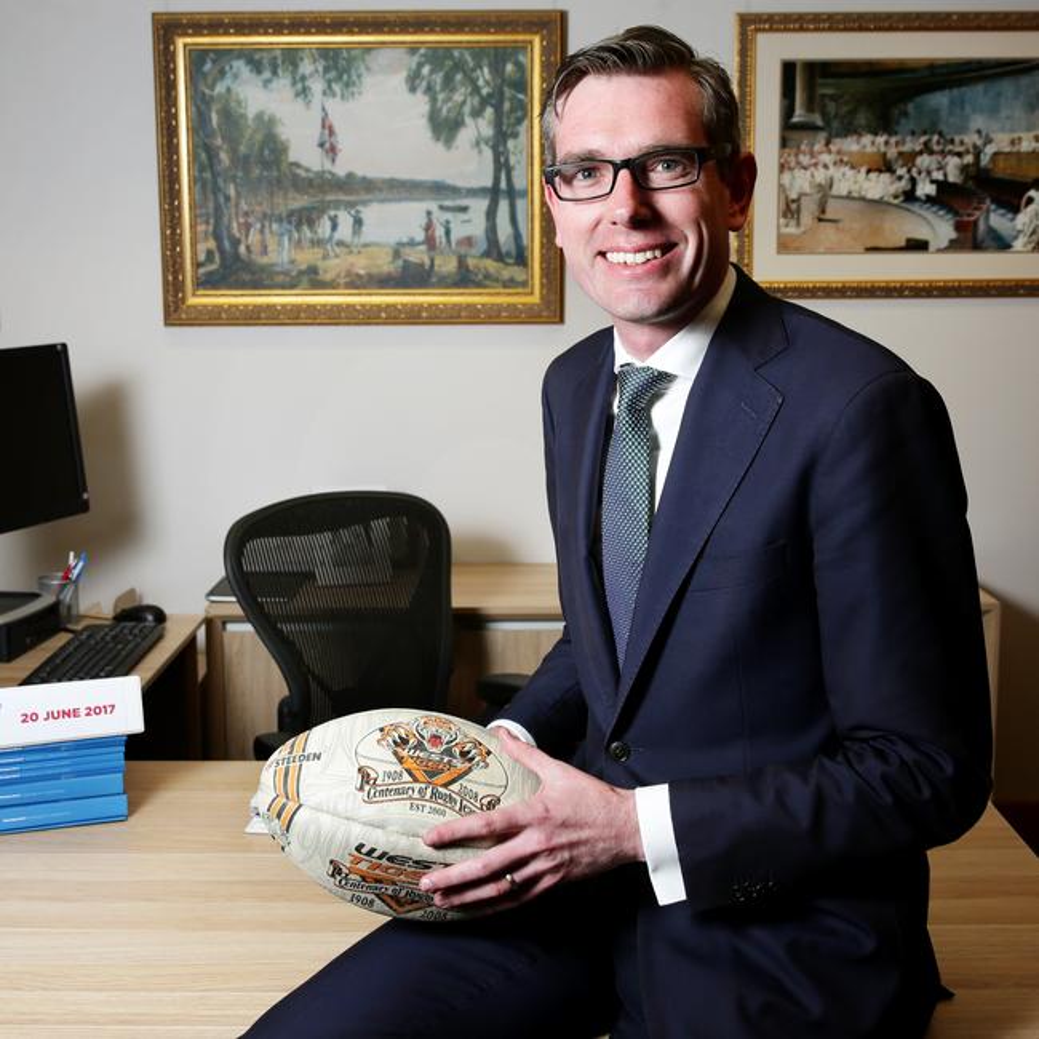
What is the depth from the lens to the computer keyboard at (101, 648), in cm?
273.0
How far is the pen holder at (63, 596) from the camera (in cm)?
309.8
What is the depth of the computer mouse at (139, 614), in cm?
303.3
